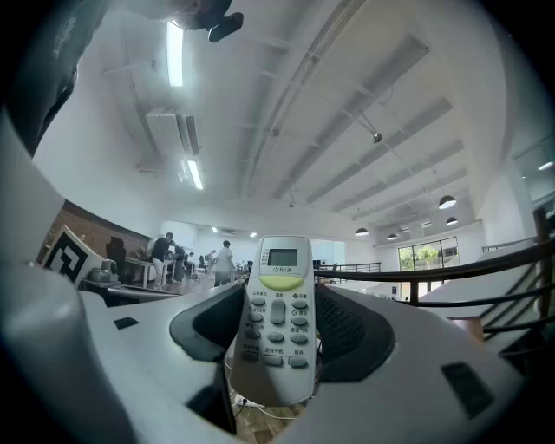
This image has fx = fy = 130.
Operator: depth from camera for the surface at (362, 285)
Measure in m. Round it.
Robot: It's about 6.1 metres away.
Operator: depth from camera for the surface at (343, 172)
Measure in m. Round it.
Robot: It's about 3.7 metres away.
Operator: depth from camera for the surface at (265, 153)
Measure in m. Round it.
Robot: It's about 2.7 metres away.
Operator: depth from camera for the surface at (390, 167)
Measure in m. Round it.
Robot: It's about 3.1 metres away.
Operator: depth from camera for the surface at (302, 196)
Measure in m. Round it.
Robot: It's about 5.3 metres away.
